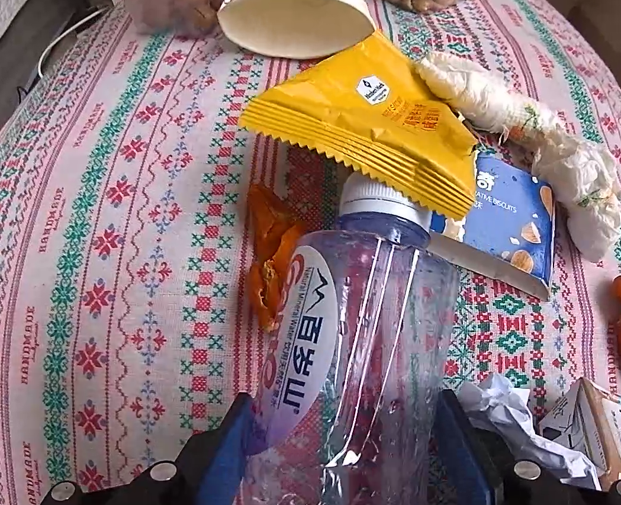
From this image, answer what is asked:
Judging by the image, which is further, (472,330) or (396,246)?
(472,330)

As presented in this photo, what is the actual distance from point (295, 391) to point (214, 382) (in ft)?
0.184

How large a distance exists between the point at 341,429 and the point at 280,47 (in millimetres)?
208

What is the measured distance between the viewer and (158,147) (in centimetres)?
18.3

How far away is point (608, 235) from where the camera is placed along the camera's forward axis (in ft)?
0.437

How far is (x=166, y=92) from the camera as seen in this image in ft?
0.668

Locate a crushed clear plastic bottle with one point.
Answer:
(346, 391)

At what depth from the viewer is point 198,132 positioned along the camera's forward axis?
0.608 feet

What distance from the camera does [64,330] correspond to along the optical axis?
5.84 inches

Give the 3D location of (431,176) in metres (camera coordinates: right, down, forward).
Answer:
(0.038, -0.025, 0.110)

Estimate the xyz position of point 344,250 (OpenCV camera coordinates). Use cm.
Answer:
(1.0, -0.1, 10.7)

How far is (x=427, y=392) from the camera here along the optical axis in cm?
10.4

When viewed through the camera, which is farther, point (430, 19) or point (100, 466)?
point (430, 19)

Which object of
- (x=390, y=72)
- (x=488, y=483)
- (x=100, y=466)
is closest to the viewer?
(x=488, y=483)

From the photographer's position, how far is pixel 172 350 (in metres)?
0.144

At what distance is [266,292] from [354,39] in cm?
15.4

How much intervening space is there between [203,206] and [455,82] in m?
0.140

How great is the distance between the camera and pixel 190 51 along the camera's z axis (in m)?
0.221

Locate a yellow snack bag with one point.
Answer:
(370, 118)

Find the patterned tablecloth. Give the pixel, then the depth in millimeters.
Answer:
[56, 272], 159 millimeters
